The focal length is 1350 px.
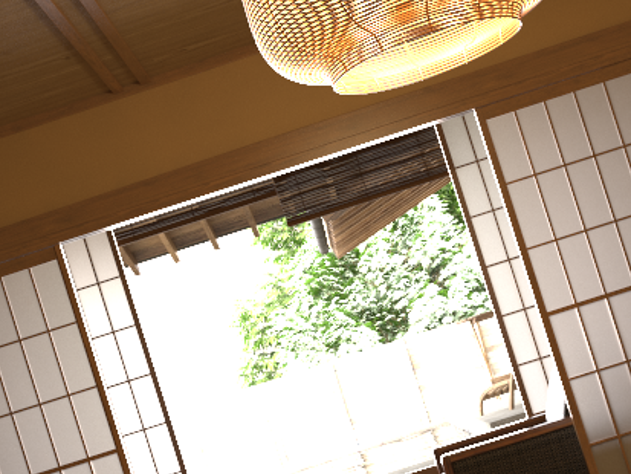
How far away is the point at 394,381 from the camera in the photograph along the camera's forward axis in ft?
44.4

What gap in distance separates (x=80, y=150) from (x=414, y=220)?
13169 millimetres

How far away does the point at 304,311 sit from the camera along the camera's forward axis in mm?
19251

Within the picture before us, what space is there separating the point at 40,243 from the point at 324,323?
39.4ft

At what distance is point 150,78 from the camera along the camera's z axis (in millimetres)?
5985

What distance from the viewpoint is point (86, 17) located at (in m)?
4.95

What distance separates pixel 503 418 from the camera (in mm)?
8483

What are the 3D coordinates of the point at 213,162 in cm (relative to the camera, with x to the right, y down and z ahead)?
(-44, -32, 593)

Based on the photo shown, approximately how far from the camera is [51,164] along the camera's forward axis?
597 cm

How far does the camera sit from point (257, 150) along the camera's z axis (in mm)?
5924

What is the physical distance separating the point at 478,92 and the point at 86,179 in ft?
5.70

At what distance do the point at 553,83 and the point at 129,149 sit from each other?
6.09 ft

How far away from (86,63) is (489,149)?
1.75 meters

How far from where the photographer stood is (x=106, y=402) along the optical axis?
5862mm

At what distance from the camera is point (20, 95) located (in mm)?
5628

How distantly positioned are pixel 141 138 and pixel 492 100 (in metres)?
1.53

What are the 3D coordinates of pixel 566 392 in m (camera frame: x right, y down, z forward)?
(1.08, 0.67, 5.80)

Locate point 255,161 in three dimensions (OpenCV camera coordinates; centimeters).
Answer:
(-26, -32, 592)
